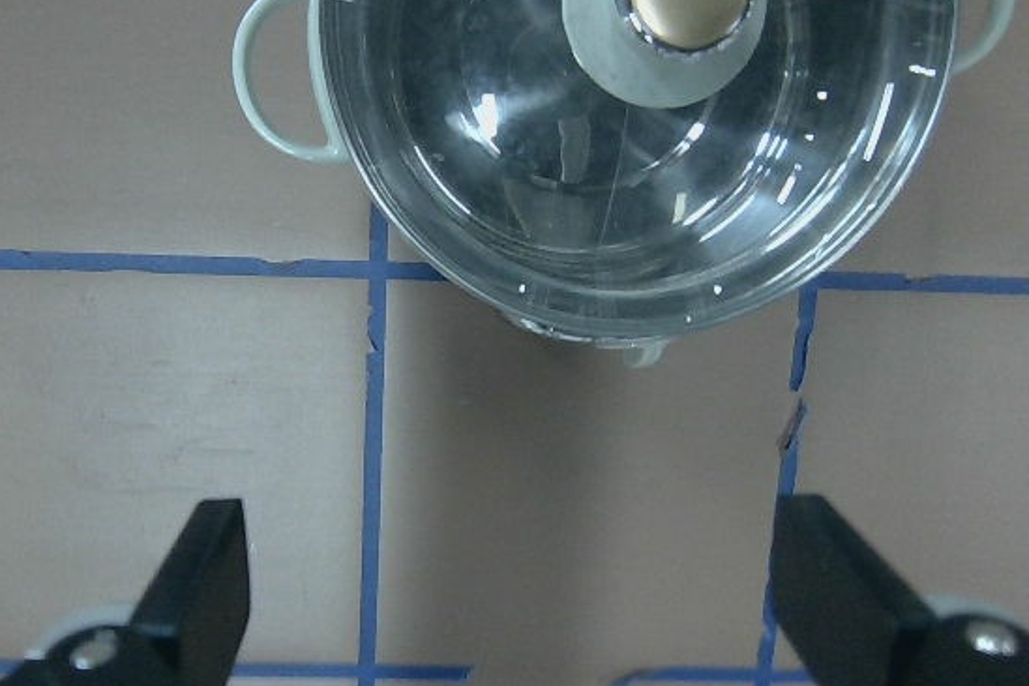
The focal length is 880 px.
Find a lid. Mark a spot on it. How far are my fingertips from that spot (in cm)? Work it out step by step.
Where the fingertips would meet: at (507, 528), depth: about 15.9 cm
Lid: at (542, 150), depth: about 43.4 cm
Forward = object depth - fingertip depth = 43.4 - 15.9 = 27.5 cm
Right of the fingertips: about 3.7 cm
Down from the fingertips: about -12.0 cm
Total distance = sqrt(forward^2 + right^2 + down^2) = sqrt(27.5^2 + 3.7^2 + (-12.0)^2) = 30.2 cm
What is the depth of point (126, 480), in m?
0.50
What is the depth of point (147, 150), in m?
0.47
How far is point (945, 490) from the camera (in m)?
0.51
